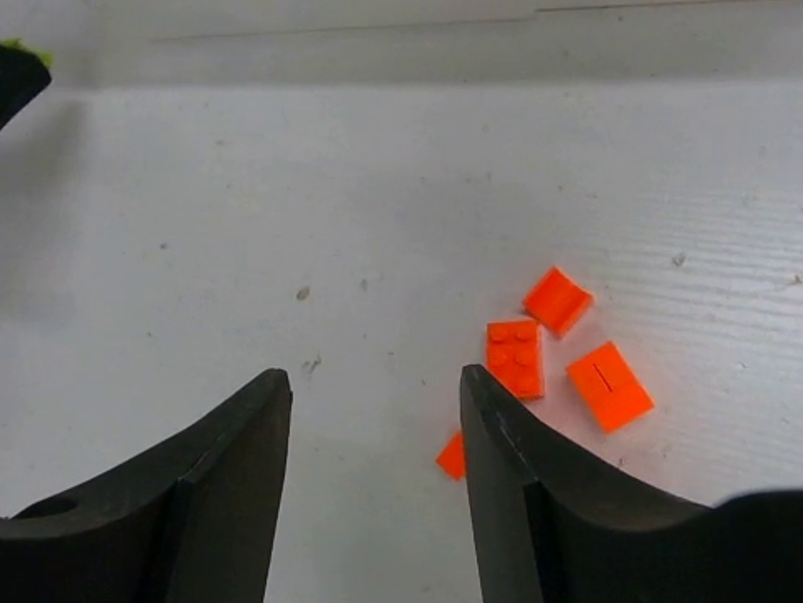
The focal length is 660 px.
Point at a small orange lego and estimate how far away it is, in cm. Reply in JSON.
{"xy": [605, 381], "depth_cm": 18.8}
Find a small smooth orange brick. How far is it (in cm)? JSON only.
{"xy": [514, 342], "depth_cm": 20.5}
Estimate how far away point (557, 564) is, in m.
0.062
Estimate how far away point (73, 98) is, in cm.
30.7
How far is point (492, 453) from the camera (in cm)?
10.1
